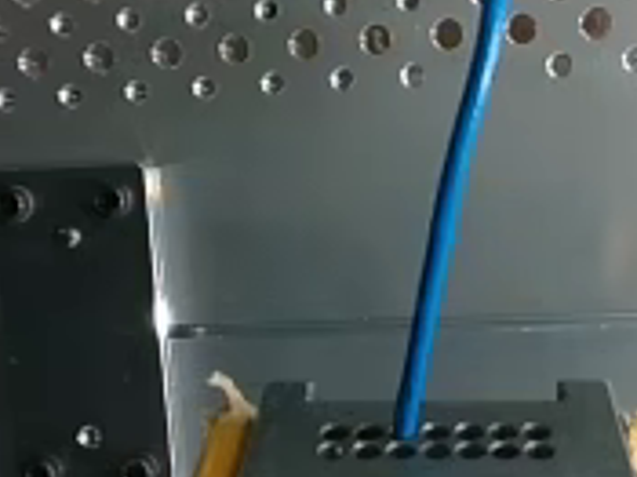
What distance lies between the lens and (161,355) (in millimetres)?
325

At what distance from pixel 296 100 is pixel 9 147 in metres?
0.088

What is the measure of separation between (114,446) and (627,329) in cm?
15.4

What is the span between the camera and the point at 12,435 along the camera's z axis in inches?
13.47

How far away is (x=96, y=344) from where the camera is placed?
32.9cm

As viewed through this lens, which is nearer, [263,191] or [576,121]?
[576,121]

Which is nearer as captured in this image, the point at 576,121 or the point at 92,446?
the point at 576,121

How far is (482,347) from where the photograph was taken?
30.6cm

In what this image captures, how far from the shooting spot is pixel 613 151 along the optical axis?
292 millimetres

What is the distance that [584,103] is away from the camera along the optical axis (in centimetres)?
29.3

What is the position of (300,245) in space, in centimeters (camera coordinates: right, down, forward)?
(-0.5, 0.2, 31.6)

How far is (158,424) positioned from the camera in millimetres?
326

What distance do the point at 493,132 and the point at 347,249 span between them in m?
0.053

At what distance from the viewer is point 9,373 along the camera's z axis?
33.8 cm

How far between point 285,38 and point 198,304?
0.081 meters

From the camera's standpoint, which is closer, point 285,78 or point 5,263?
point 285,78

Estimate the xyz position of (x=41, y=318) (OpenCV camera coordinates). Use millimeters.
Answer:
(-81, 24, 333)

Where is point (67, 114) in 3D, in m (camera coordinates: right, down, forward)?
(-0.072, -0.035, 0.327)

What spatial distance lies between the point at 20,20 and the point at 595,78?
0.538 ft

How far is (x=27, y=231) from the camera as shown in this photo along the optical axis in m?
0.330

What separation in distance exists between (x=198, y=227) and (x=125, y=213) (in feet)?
0.068
